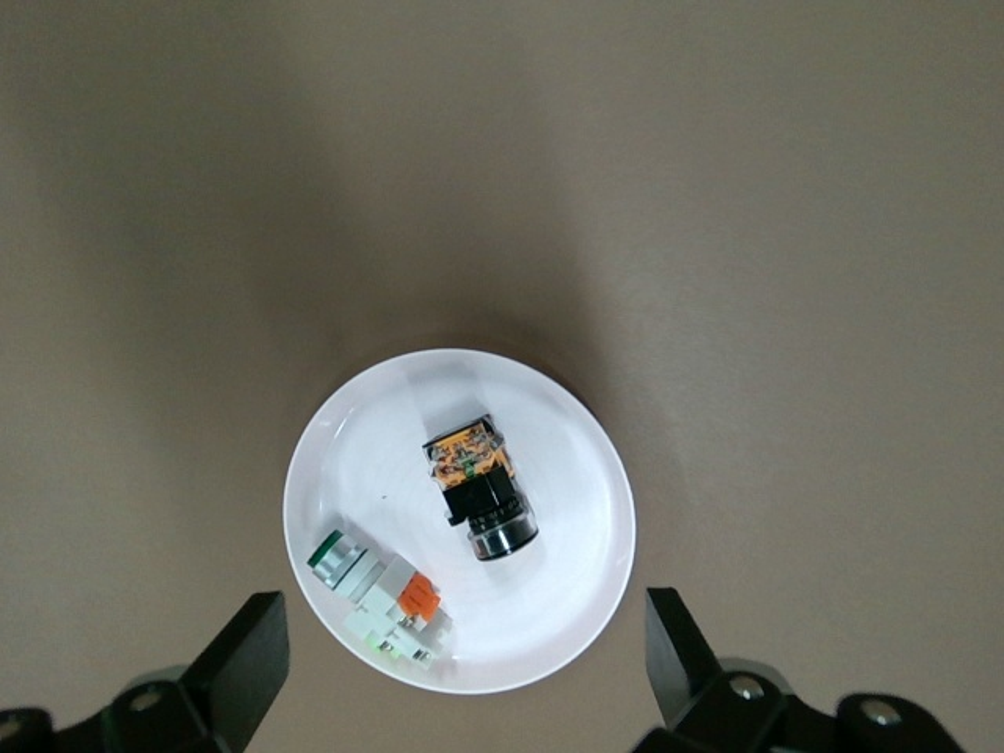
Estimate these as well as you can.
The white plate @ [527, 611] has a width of 18 centimeters.
